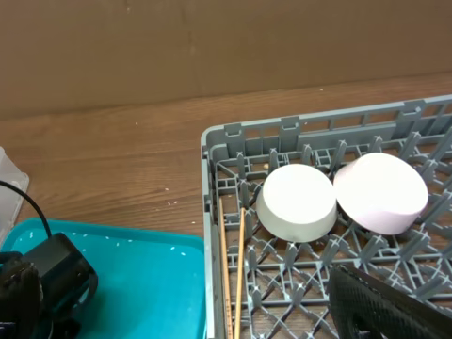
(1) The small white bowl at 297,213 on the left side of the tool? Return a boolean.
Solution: false
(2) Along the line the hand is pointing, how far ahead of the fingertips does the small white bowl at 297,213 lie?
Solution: roughly 28.3 cm
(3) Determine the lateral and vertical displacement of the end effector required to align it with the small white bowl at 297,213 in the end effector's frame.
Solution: right by 15.1 cm / down by 15.8 cm
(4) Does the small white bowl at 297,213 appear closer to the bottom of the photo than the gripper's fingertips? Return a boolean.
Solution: false
